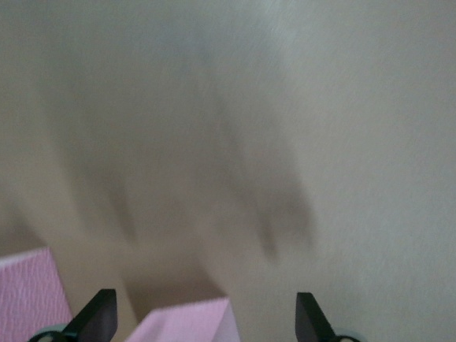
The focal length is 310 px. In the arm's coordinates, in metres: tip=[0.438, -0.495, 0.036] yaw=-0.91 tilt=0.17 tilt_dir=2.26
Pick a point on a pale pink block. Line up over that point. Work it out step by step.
Pale pink block: at (187, 340)
Spot straight below the gripper: (222, 277)
Offset right in the image ≈ -0.011 m
Offset up in the image ≈ -0.018 m
Image right, in the arm's axes = (cos(yaw), sin(yaw)) = (cos(-0.91), sin(-0.91)) = (0.614, -0.790)
Image up, in the arm's axes = (-sin(yaw), cos(yaw)) = (0.790, 0.614)
Move = offset right × image right + offset up × image up = -0.011 × (0.614, -0.790) + (-0.018) × (0.790, 0.614) = (-0.021, -0.002) m
Goal = tip + move = (0.438, -0.495) + (-0.021, -0.002) = (0.417, -0.497) m
Distance to move = √((-0.021)² + (-0.002)²) = 0.021 m
Lined up to begin with (within 0.02 m)? 0.021 ≥ 0.02, so no
